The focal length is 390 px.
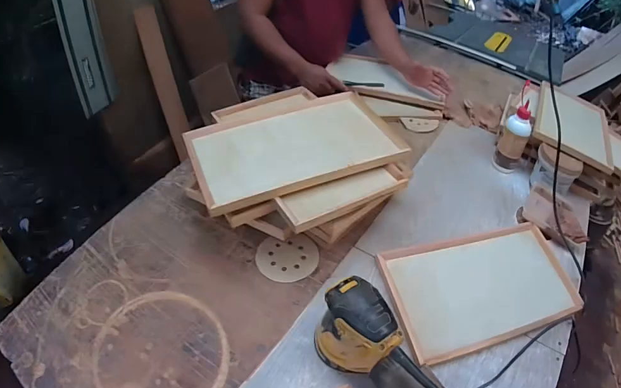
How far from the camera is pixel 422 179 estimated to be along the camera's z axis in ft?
3.005

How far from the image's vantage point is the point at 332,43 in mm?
1230

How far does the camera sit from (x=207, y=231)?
31.02 inches

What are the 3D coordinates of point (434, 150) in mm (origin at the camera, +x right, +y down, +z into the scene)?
(328, -118, 999)

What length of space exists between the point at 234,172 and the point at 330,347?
13.32 inches

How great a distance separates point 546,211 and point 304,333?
2.077 ft

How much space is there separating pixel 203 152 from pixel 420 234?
18.19 inches

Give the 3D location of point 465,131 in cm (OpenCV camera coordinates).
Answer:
(44.8, -18.8, 106.6)

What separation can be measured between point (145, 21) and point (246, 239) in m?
1.362

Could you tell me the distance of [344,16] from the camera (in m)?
1.216

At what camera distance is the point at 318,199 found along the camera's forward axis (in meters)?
0.682

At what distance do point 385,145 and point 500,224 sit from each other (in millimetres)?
334

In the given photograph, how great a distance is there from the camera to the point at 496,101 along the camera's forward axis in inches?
47.40

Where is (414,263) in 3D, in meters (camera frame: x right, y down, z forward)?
(0.201, 0.133, 0.733)

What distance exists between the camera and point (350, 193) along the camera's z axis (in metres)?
0.698

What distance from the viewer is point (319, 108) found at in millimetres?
833

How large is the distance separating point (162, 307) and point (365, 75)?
89.7 centimetres

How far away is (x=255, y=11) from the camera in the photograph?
1.075m
